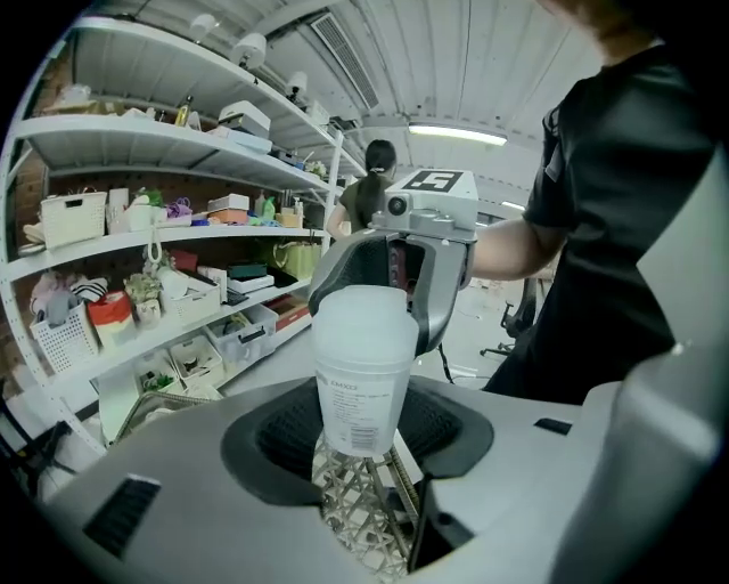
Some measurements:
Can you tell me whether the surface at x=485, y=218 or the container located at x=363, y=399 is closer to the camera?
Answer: The container located at x=363, y=399, I think.
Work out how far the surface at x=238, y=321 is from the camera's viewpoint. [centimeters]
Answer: Somewhere near 108.5 cm.
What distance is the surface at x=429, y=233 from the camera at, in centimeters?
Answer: It's about 13.5 cm away.
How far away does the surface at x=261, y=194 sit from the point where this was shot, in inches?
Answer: It's 46.9 in away.
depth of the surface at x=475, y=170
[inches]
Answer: Looks like 114.4 in.
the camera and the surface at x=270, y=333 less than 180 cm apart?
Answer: Yes
